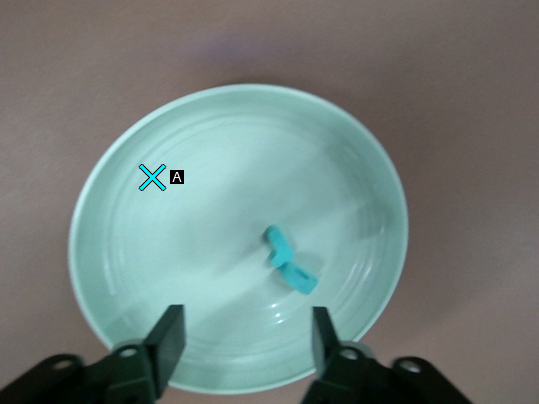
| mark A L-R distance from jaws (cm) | left 5.7 |
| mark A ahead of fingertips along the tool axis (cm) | 3.1 |
